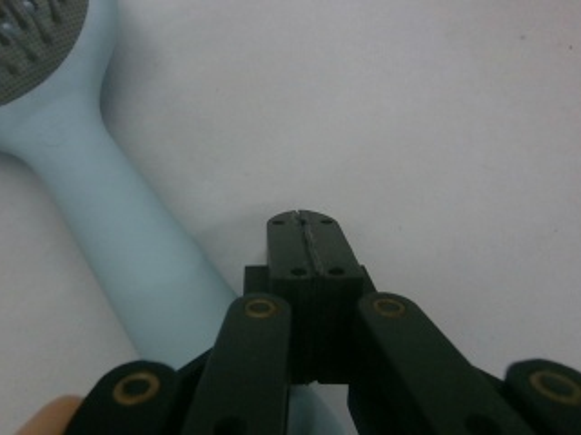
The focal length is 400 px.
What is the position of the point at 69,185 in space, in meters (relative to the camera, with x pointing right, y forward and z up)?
(-0.060, 0.103, 0.009)

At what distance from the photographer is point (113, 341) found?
0.346 feet

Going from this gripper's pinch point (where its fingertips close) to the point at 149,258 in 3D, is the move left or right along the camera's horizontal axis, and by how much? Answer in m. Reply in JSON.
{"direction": "left", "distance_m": 0.033}

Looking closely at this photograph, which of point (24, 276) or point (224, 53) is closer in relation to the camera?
point (24, 276)

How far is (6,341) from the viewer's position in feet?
0.33

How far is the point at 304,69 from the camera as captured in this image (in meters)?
0.13

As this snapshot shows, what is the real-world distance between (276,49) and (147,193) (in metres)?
0.07

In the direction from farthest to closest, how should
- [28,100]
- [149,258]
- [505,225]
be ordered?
[505,225]
[28,100]
[149,258]

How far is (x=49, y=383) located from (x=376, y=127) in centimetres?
12.0

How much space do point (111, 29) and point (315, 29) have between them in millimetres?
65

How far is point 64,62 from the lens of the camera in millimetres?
109

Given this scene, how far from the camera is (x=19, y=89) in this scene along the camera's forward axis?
104 millimetres

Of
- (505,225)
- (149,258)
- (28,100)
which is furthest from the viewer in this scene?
(505,225)

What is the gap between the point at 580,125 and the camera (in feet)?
0.45

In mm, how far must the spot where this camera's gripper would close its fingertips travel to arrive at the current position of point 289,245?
28

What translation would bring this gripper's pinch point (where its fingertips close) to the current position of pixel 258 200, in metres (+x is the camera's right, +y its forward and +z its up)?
(-0.012, 0.004, 0.013)

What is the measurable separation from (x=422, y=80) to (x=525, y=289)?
0.241 ft

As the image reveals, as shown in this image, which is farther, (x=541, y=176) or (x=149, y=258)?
(x=541, y=176)

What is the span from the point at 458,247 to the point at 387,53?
0.223 feet

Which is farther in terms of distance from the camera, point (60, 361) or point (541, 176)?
point (541, 176)

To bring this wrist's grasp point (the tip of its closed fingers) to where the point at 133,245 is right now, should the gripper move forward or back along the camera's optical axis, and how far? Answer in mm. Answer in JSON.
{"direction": "back", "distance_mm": 29}

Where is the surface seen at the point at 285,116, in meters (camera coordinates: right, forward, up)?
(-0.002, 0.125, 0.032)

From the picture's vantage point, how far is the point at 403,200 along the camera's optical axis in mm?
124

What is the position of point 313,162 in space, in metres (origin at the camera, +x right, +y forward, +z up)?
(0.007, 0.123, 0.017)

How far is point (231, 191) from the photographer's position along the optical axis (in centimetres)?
11.8

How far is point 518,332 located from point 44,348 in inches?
5.30

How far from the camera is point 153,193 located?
106 mm
